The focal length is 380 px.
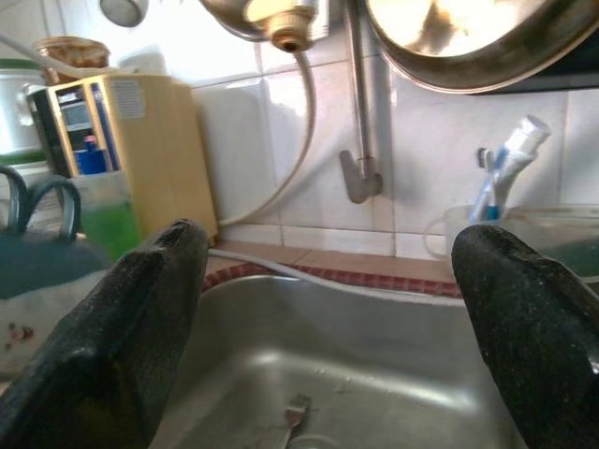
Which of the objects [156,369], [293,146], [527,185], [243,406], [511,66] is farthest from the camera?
[293,146]

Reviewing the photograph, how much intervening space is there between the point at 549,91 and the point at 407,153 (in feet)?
0.567

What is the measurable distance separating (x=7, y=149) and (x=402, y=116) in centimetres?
71.4

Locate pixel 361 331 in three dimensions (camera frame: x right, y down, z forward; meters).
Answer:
(0.084, 0.160, 0.518)

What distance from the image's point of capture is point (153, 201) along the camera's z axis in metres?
0.548

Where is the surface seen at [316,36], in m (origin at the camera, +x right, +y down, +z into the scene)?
(0.013, -0.154, 0.321)

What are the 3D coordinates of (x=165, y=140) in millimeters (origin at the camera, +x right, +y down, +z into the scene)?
(-206, -114, 567)

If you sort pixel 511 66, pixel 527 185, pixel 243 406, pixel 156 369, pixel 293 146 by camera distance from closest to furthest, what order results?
pixel 156 369 < pixel 511 66 < pixel 527 185 < pixel 243 406 < pixel 293 146

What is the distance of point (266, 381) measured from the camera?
0.559 m

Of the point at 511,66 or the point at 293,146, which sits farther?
the point at 293,146

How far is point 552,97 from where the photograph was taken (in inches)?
16.57

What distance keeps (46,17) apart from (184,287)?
1.005 m

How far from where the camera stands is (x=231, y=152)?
0.662 m

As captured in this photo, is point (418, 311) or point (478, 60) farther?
point (418, 311)

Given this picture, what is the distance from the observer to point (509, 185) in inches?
17.00

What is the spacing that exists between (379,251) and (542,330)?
1.689 ft

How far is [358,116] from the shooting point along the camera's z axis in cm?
50.1

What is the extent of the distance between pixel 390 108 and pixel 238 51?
27.0 centimetres

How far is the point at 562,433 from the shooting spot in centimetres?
6.1

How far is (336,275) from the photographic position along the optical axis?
0.527m

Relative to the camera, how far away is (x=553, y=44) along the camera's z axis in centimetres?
35.6

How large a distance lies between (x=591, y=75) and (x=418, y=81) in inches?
6.66

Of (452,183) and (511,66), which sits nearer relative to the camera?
(511,66)
